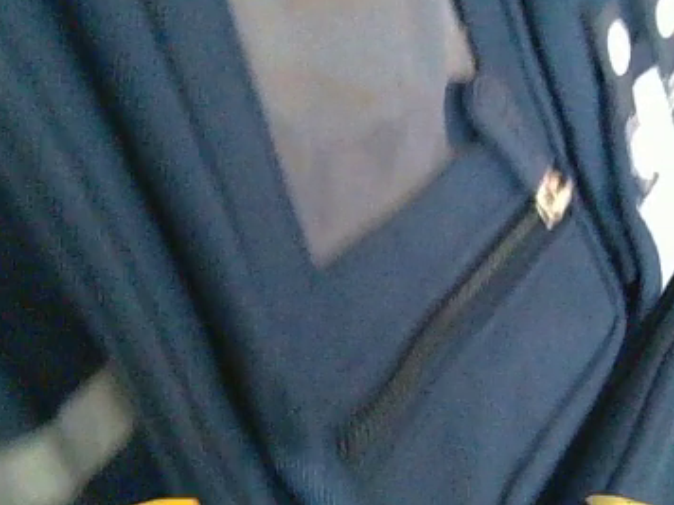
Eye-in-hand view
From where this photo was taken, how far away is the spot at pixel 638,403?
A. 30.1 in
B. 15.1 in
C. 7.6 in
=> C
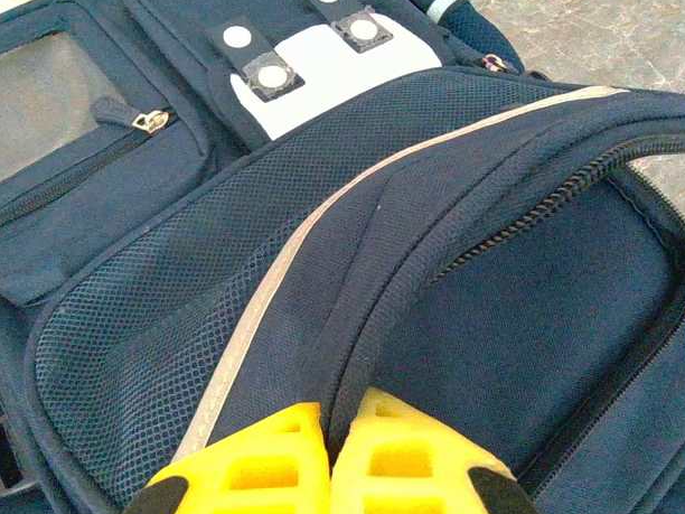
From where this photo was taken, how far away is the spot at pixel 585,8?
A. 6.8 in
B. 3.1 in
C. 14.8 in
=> C
